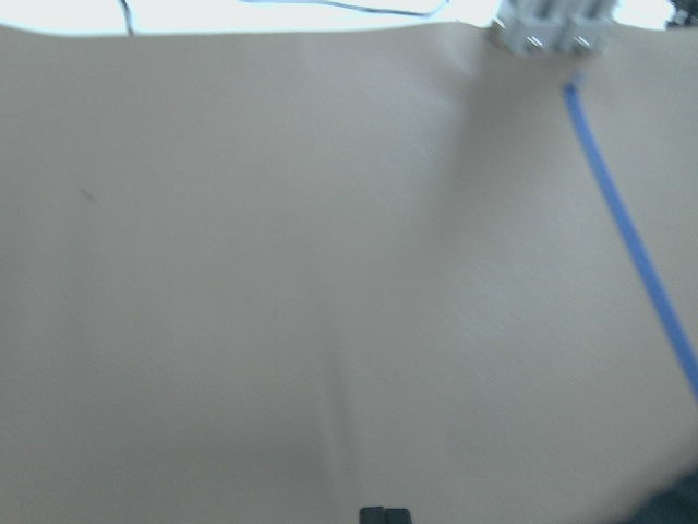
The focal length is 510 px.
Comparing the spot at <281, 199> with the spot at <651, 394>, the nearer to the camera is the spot at <651, 394>.
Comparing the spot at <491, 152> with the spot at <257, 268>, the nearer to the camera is the spot at <257, 268>.
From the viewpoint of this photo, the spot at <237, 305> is 26.7 centimeters away.
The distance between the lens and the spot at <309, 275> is 27.7 centimeters.
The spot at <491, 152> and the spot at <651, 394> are 16.5 centimeters apart.
